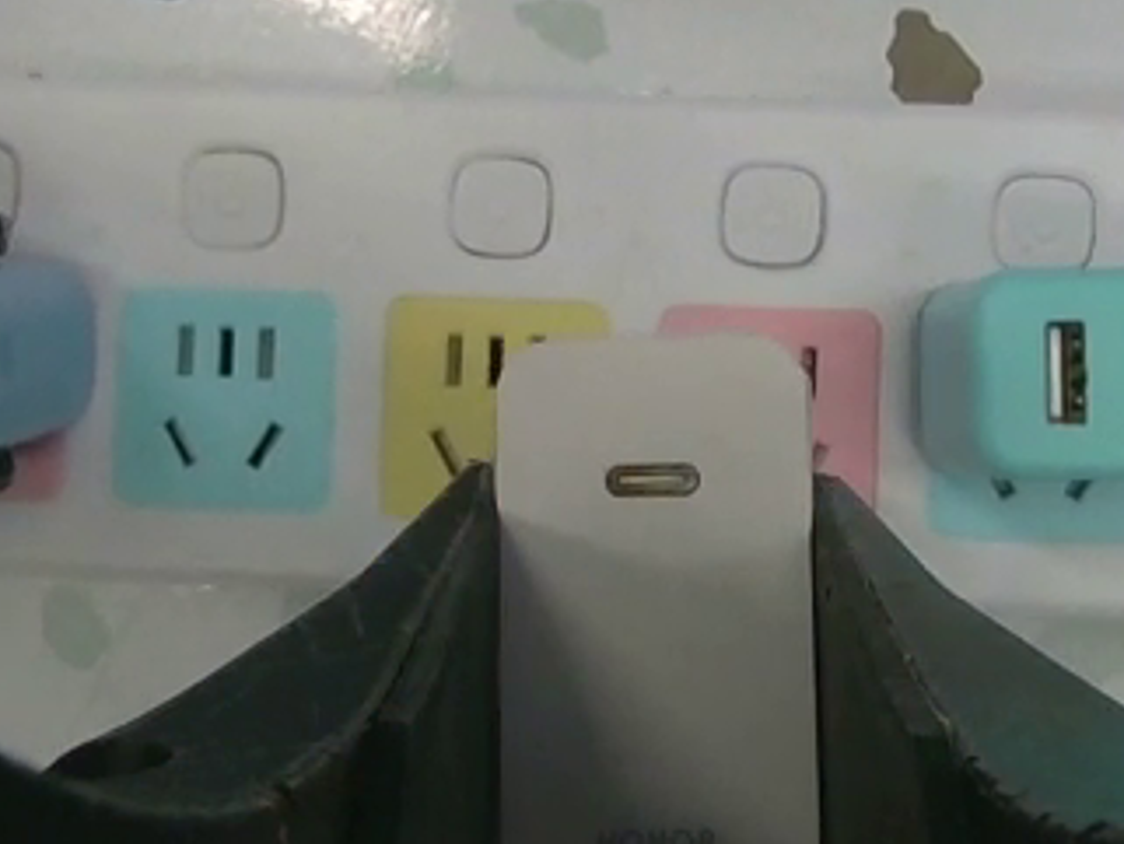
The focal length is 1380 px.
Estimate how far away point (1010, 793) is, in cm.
6.3
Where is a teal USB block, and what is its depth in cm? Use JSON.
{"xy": [1122, 372], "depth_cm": 16.9}
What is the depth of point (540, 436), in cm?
12.7
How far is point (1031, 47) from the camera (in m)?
0.241
